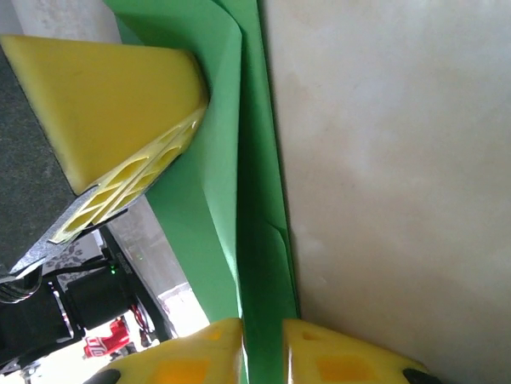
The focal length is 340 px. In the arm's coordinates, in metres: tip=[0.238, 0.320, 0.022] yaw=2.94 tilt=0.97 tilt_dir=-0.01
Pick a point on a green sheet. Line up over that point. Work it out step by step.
Green sheet: pixel (221, 216)
Where the gripper would land: (289, 317)
Error right in the image ≈ -0.028 m
Error up in the image ≈ 0.022 m
Image right, in the arm's axes = (cos(yaw), sin(yaw)) = (cos(2.94), sin(2.94)) = (-0.980, 0.200)
Image up, in the arm's axes = (-sin(yaw), cos(yaw)) = (-0.200, -0.980)
Move = error right · image right + error up · image up = -0.028 · (-0.980, 0.200) + 0.022 · (-0.200, -0.980) = (0.023, -0.027) m
New position = tip + move = (0.238, 0.320) + (0.023, -0.027) = (0.261, 0.293) m
Length of the move = √(0.023² + (-0.027)²) = 0.035 m
Lined up to begin with (within 0.02 m)? 0.035 ≥ 0.02, so no
